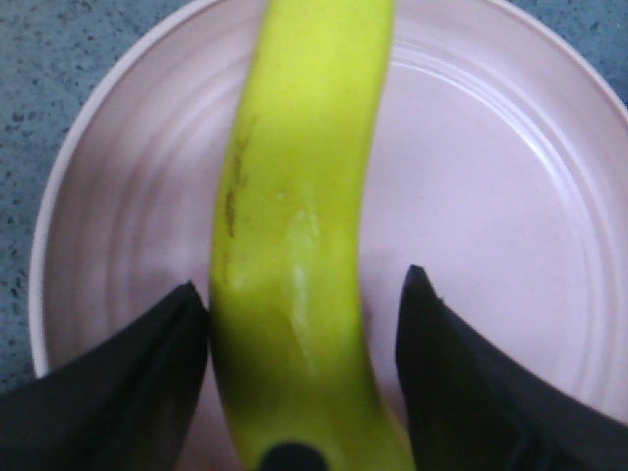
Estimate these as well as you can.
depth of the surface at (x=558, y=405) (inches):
2.9
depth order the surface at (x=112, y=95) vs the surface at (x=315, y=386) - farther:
surface at (x=112, y=95)
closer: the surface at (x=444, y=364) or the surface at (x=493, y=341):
surface at (x=444, y=364)
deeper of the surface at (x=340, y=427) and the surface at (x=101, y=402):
surface at (x=340, y=427)
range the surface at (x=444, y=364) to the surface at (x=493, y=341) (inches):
2.9
